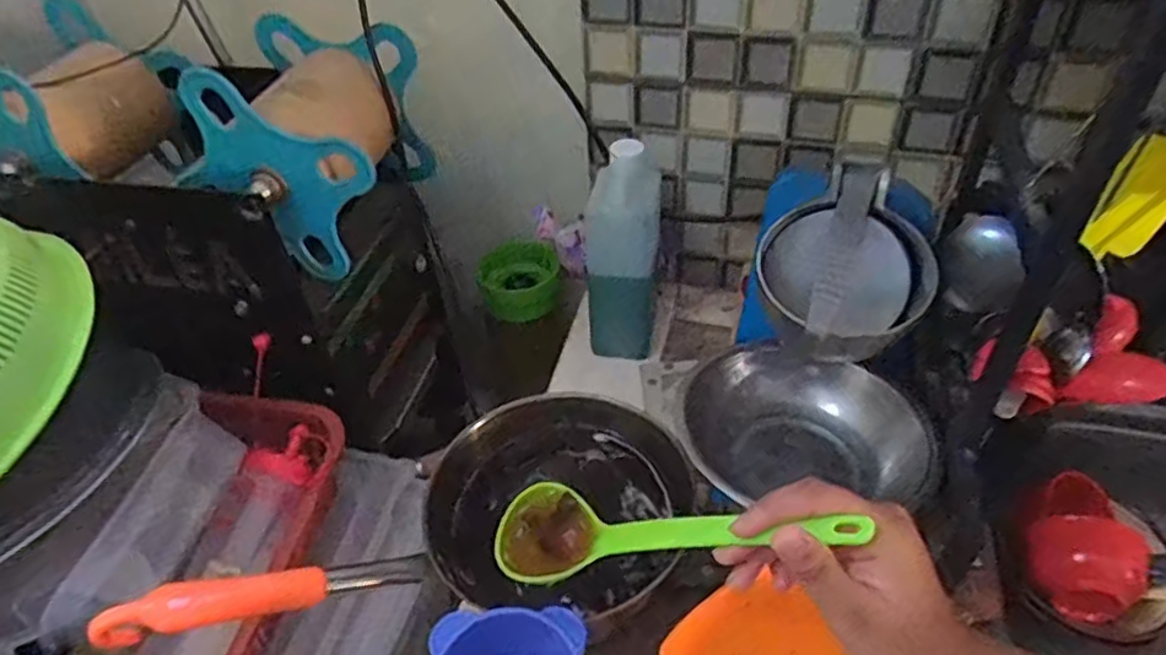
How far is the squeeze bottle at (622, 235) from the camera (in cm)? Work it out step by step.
Endpoints: (622, 138), (622, 358)
Physical size ≈ 21.7 cm
Size in pixels = 358 − 138 = 220 px
Focal length ≈ 750 px
Distance = focal length × physical size ÷ size in pixels = 750 × 21.7 ÷ 220 = 74.0 cm
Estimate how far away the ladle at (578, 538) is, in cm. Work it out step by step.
Endpoints: (497, 533), (876, 533)
Physical size ≈ 20.3 cm
Size in pixels = 876 − 497 = 379 px
Distance = focal length × physical size ÷ size in pixels = 750 × 20.3 ÷ 379 = 40.2 cm
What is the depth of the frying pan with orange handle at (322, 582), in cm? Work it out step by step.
Endpoints: (90, 621), (642, 605)
Physical size ≈ 37.3 cm
Size in pixels = √((642 − 90)² + (621 − 605)²) = 552 px
Distance = focal length × physical size ÷ size in pixels = 750 × 37.3 ÷ 552 = 50.7 cm
